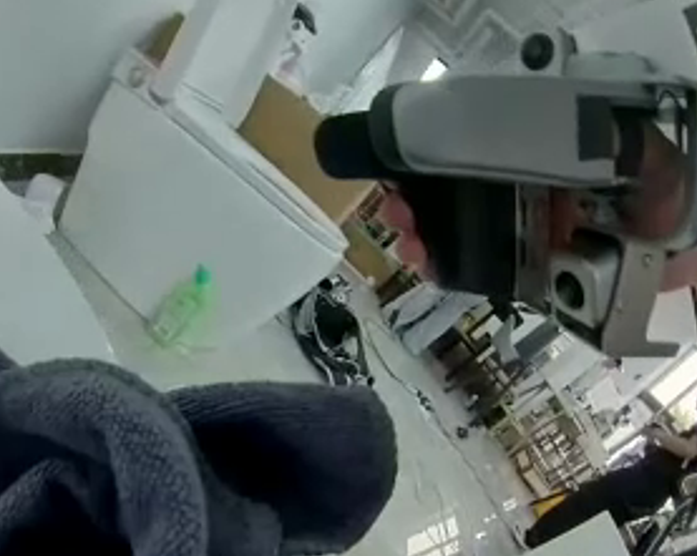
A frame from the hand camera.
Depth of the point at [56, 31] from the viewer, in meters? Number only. 0.674
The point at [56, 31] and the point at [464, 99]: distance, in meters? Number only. 1.027
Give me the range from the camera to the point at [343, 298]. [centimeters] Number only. 187.1
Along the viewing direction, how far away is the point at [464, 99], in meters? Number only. 0.118
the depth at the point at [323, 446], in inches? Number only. 3.5
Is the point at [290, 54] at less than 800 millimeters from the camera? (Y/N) N
